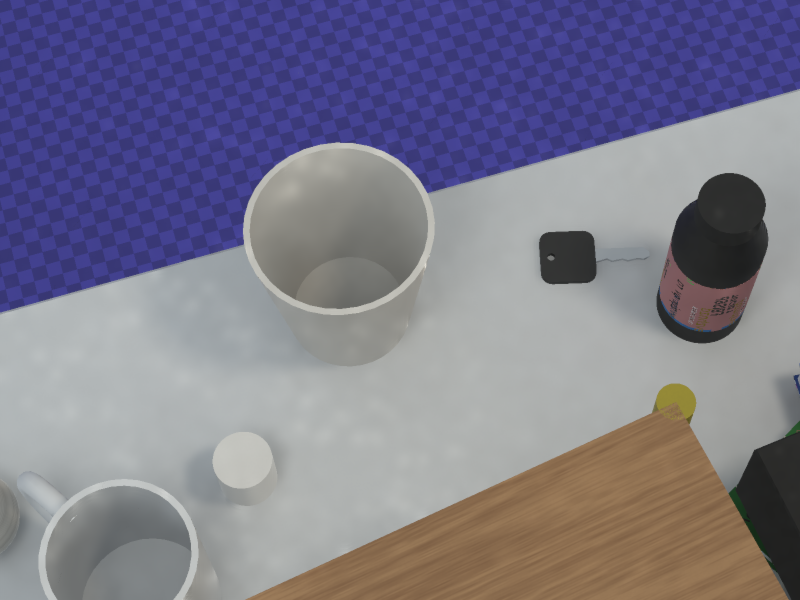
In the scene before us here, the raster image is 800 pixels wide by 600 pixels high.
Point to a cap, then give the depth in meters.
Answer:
(245, 468), 0.830 meters

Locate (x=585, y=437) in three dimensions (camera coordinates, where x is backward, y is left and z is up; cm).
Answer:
(-86.1, -9.0, -6.6)

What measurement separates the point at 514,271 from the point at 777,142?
0.511 feet

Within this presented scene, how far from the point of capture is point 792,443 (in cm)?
76.8

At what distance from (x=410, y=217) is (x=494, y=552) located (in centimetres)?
25.6

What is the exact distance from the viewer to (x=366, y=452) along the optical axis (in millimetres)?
861

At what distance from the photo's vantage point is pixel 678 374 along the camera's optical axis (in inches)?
34.36

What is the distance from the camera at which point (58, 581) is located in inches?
30.69

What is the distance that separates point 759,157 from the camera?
0.920 metres

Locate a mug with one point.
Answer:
[118, 543]

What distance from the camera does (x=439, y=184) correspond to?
1.624m

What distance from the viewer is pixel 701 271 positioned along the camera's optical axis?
809mm

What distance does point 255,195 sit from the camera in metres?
0.813

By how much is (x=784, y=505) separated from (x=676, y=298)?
13.0 centimetres

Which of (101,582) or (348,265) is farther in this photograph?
(348,265)

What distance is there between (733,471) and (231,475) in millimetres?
239

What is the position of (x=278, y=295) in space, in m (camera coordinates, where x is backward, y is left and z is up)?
(-0.792, 0.054, 0.002)

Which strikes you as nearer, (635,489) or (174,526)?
(635,489)
